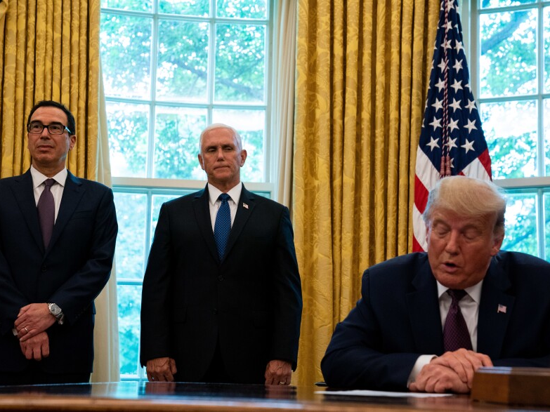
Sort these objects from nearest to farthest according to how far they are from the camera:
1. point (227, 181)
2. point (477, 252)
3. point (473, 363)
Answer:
point (473, 363)
point (477, 252)
point (227, 181)

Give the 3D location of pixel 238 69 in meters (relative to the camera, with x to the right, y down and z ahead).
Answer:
(-0.24, -0.91, 5.06)

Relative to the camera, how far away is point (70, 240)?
129 inches

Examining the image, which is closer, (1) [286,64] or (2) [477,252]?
(2) [477,252]

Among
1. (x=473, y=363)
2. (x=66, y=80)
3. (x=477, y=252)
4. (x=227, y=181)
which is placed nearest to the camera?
(x=473, y=363)

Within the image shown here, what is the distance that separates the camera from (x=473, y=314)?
220 centimetres

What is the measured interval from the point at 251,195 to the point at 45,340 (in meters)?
1.17

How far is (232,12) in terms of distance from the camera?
5.10 meters

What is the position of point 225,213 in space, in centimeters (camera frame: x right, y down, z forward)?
(-23, 4, 351)

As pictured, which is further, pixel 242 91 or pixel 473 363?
pixel 242 91

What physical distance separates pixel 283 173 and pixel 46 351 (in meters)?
2.02

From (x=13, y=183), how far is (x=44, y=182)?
5.2 inches

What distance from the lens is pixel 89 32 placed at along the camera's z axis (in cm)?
447

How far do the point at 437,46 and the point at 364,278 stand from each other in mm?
2583

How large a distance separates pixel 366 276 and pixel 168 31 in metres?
3.19

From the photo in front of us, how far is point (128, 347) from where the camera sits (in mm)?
4684

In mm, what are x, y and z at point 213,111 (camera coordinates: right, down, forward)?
(-402, -624, 4998)

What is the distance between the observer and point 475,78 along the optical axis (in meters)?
4.92

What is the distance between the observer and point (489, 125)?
191 inches

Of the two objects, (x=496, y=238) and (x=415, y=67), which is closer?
(x=496, y=238)

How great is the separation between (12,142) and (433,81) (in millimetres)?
2460

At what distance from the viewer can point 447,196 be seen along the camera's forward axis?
84.3 inches

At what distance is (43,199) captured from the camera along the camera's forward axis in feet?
11.0
